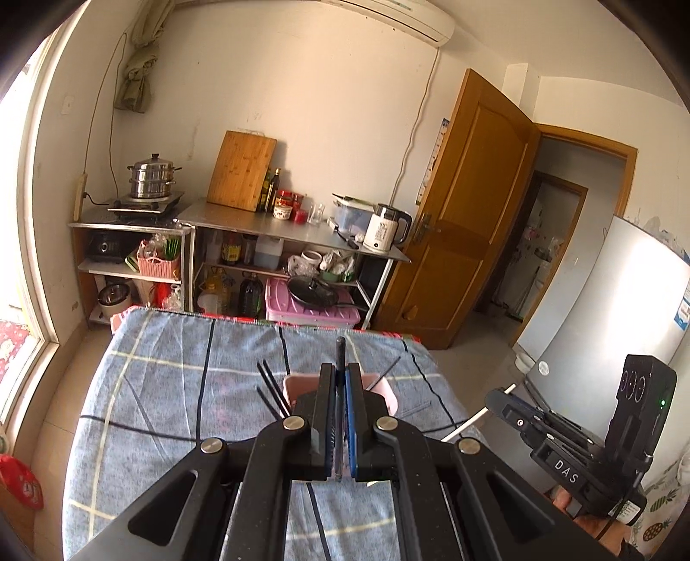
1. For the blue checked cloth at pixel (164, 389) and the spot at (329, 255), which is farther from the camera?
the spot at (329, 255)
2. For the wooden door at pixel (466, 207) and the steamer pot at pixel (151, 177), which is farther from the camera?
the wooden door
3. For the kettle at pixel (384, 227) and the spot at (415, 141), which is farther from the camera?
the spot at (415, 141)
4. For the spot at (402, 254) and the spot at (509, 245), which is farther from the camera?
the spot at (509, 245)
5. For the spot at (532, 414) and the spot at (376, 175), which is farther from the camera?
the spot at (376, 175)
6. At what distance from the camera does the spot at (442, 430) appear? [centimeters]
48 cm
